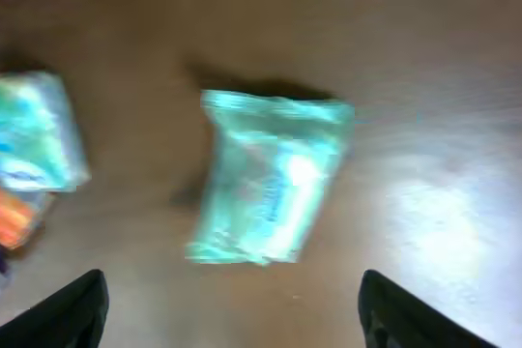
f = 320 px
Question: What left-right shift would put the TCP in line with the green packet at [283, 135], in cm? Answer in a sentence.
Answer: To line the gripper up with the green packet at [283, 135], it needs to move 3 cm to the right.

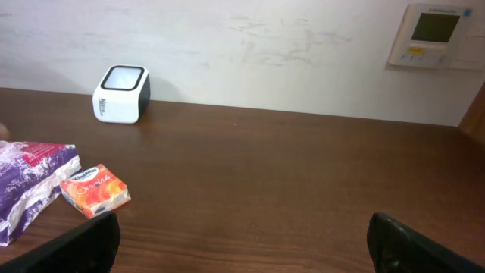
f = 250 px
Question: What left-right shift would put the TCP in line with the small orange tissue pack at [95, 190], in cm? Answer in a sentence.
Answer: To line the gripper up with the small orange tissue pack at [95, 190], it needs to move 18 cm to the left.

